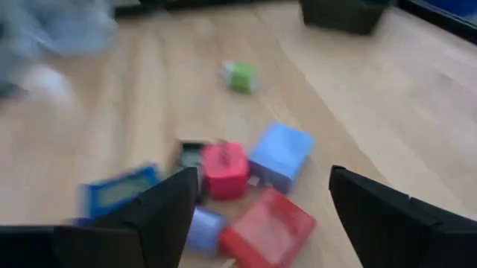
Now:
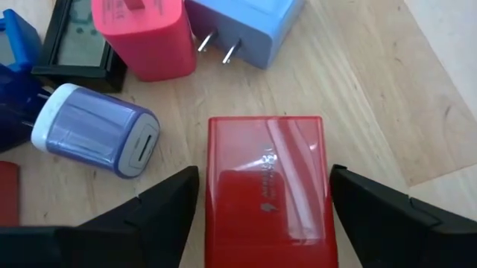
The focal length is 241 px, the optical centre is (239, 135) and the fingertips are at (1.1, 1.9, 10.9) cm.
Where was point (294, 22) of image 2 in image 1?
[303, 169]
